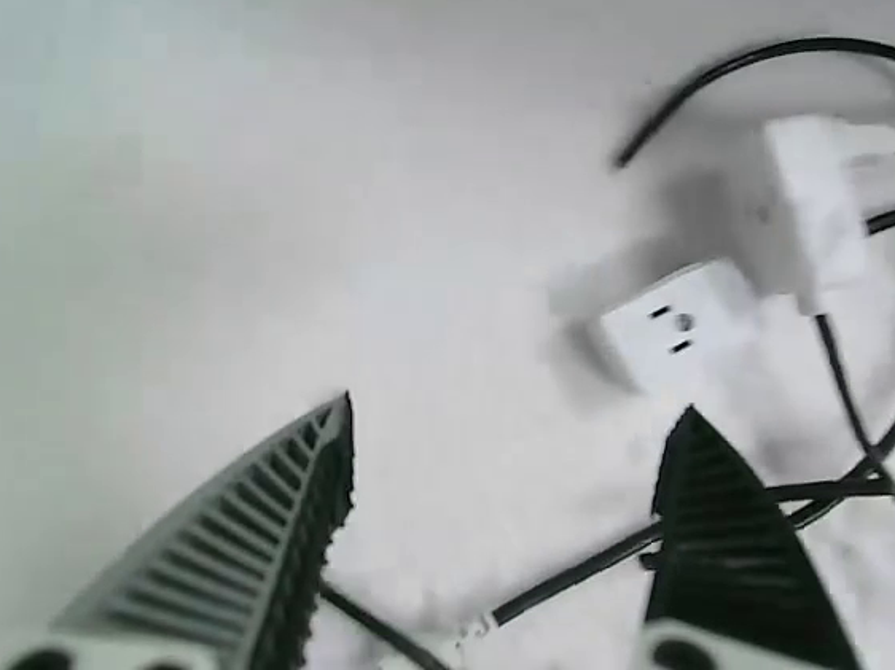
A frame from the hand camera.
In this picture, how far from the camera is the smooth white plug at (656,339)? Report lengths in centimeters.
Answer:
25.1 cm
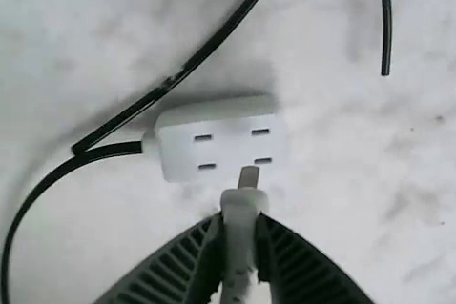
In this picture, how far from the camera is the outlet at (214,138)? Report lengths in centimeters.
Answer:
17.7 cm
